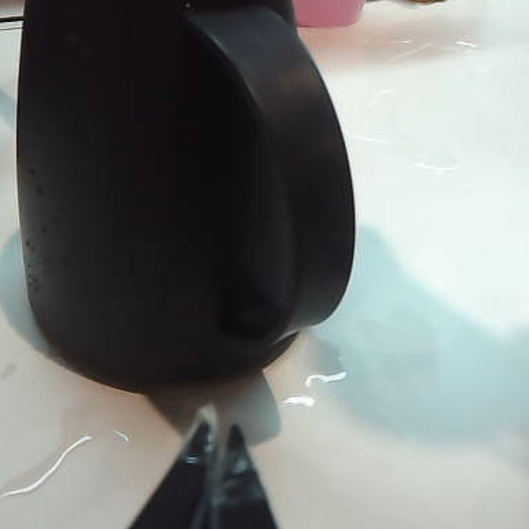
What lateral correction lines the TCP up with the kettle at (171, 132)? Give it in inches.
Probably 1.0 in left.
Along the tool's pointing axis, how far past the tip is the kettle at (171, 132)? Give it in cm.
Approx. 11.7 cm.
